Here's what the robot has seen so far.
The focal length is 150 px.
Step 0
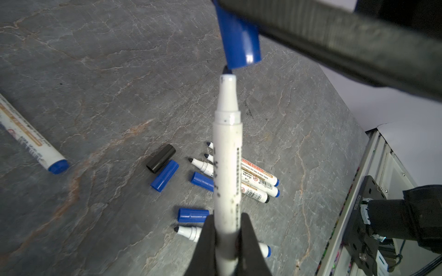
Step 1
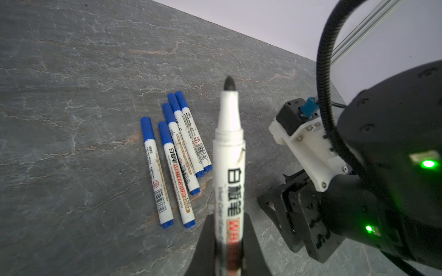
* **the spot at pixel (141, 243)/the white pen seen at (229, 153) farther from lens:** spot at pixel (141, 243)
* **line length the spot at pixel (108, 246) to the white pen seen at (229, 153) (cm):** 17.9
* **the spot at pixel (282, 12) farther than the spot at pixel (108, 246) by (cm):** 32.8
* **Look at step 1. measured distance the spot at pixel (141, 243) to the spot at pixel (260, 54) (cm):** 50.6
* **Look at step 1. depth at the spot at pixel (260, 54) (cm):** 48.0
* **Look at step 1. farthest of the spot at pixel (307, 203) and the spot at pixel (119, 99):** spot at pixel (119, 99)
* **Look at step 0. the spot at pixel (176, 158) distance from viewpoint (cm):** 19.6
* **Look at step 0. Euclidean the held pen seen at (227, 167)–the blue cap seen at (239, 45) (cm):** 4.2
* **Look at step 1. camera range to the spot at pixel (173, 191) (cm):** 20.2
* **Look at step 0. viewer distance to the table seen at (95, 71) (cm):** 18.9
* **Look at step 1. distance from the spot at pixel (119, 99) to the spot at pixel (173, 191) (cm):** 15.0
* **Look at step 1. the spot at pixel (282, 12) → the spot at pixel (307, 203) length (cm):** 54.4
